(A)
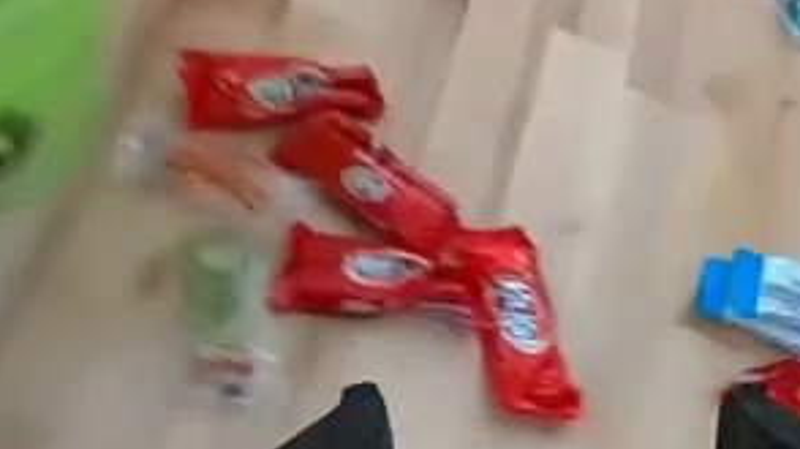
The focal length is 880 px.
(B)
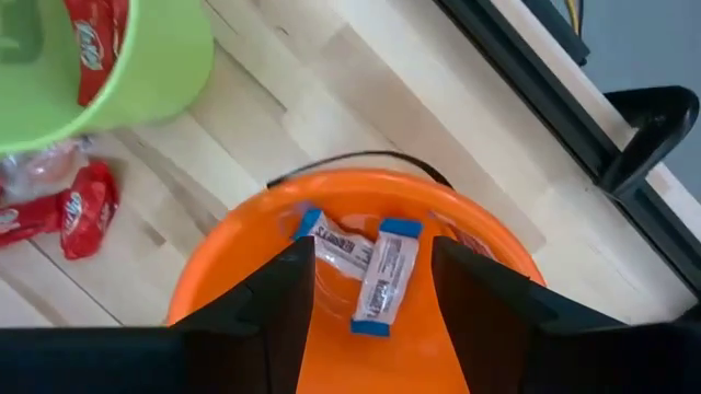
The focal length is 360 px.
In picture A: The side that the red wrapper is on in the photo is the left.
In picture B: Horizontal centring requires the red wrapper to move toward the right.
